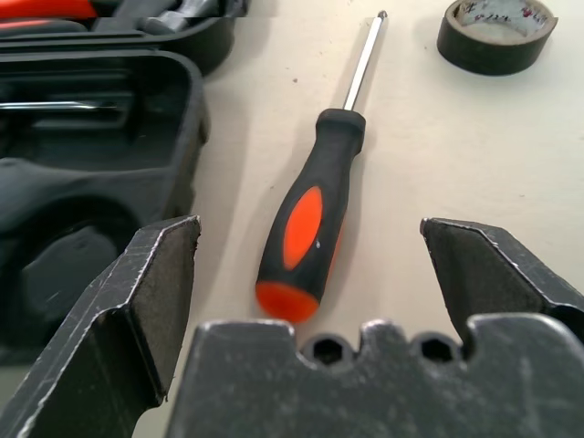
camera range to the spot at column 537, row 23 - 193 mm.
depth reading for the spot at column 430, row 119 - 179 mm.
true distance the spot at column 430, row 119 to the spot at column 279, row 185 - 83 mm.
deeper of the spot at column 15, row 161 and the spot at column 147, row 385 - The spot at column 15, row 161.
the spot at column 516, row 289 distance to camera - 65 mm.
